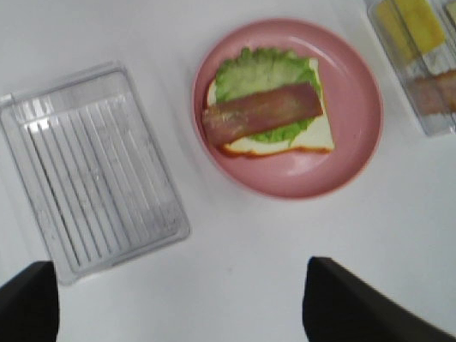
Is the breadth of the plate smaller than 120 mm? Answer in JSON. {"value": false}
What depth does the camera see the plate at? In millimeters, please. Answer in JSON. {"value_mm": 476}
